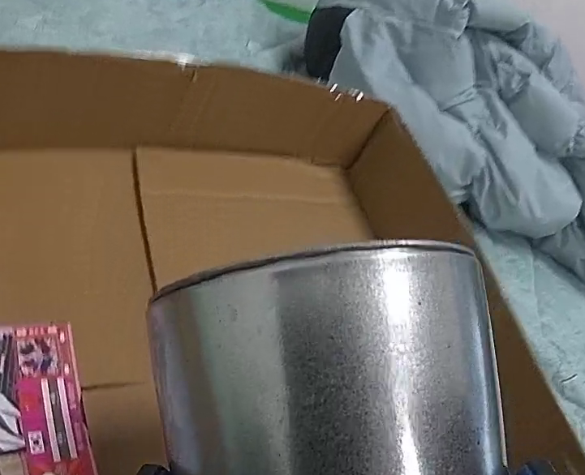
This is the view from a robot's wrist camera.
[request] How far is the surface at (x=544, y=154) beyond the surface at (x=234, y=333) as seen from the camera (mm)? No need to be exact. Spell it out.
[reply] Three hundred ninety-one millimetres.
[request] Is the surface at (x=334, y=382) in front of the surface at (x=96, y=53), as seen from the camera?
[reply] Yes.
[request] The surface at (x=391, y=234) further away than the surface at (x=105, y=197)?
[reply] Yes.
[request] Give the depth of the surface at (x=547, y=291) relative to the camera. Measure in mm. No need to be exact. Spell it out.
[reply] Four hundred seventy-five millimetres.
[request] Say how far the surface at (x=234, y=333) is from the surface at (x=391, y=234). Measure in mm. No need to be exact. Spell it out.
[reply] Two hundred ninety-one millimetres.
